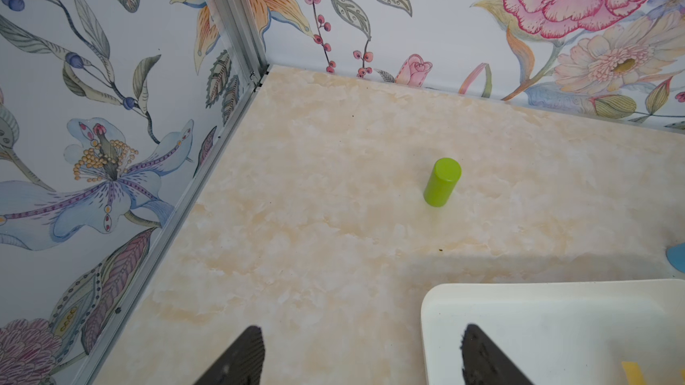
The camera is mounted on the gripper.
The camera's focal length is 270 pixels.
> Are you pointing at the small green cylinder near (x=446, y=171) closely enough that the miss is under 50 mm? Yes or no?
no
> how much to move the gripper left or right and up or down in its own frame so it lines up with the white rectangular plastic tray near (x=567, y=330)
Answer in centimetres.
right by 20.1 and down by 15.0
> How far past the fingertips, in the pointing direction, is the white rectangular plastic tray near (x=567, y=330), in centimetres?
11.6
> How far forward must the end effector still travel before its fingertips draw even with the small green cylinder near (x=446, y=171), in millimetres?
202
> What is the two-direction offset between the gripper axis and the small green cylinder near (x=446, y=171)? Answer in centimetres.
right by 8.8 and down by 2.7
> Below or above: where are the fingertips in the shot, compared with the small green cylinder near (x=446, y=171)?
below
